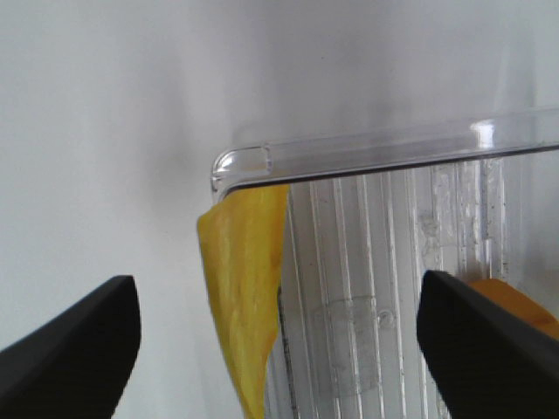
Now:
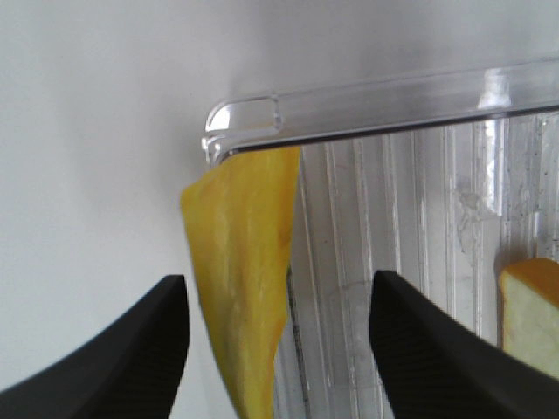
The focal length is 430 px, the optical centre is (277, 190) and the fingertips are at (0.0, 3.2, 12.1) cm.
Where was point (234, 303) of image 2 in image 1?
[234, 308]
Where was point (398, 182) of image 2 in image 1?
[370, 214]
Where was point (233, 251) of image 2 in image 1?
[233, 269]
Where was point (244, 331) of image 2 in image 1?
[241, 333]
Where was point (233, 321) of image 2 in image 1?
[233, 323]
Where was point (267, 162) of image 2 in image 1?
[261, 197]
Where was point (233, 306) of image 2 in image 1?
[233, 311]
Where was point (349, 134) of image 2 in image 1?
[329, 175]
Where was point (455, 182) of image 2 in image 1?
[417, 214]
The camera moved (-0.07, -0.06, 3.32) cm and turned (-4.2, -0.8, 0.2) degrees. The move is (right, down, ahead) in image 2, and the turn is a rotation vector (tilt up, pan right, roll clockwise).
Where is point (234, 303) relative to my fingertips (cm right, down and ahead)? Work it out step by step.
Match in image 1: (234, 308)
Lens distortion: small
Without the rotation = (234, 308) rotated by (4.2, 0.8, -0.2) degrees = (241, 275)
Disparity in y = 275 − 303 = -28 px
Pixels from centre = 275 − 190 = 85 px
Depth = (focal length × move down − pixels from centre × move ahead) ÷ disparity = (430 × (-0.06) − 85 × 3.32) ÷ (-28) = (-25.8 − 282.2) ÷ (-28) = -308 ÷ (-28) = 11.0 cm
Right of the camera = (x − centre x) × depth ÷ focal length = (234 − 277) × 11.0 ÷ 430 = -1.1 cm
Down from the camera = (y − centre y) × depth ÷ focal length = (303 − 190) × 11.0 ÷ 430 = 2.9 cm
From the fingertips = (right, down, depth) − fingertips = (-1.1, 2.9, 11.0) − (0.0, 3.2, 12.1) = (-1.1, -0.3, -1.1) cm
If I closed now, would that point be between the fingertips? yes
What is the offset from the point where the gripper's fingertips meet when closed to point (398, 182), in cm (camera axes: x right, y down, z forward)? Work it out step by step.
Match in image 1: (370, 214)
Lens distortion: small
Without the rotation = (370, 214) rotated by (4.2, 0.8, -0.2) degrees = (376, 182)
Disparity in x = 376 − 398 = -22 px
Pixels from centre = 376 − 277 = 99 px
Depth = (focal length × move right − pixels from centre × move ahead) ÷ disparity = (430 × (-0.07) − 99 × 3.32) ÷ (-22) = (-30.1 − 328.68) ÷ (-22) = -358.78 ÷ (-22) = 16.3 cm
Right of the camera = (x − centre x) × depth ÷ focal length = (398 − 277) × 16.3 ÷ 430 = 4.6 cm
Down from the camera = (y − centre y) × depth ÷ focal length = (182 − 190) × 16.3 ÷ 430 = -0.3 cm
From the fingertips = (right, down, depth) − fingertips = (4.6, -0.3, 16.3) − (0.0, 3.2, 12.1) = (4.6, -3.5, 4.2) cm
If I closed now, would that point be between the fingertips? no
